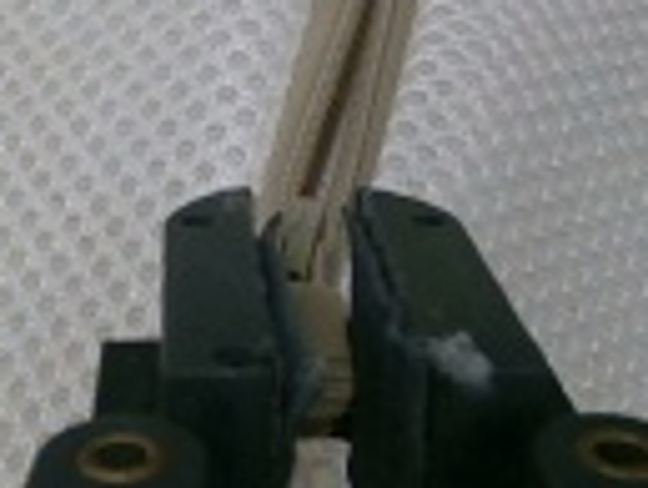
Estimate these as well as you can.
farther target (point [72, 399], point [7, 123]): point [7, 123]
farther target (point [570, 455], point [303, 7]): point [303, 7]
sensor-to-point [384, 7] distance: 6.8 inches
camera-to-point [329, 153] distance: 6.3 inches
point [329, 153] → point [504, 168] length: 1.0 inches
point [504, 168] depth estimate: 6.2 inches
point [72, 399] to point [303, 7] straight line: 2.9 inches
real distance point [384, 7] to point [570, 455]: 4.5 inches
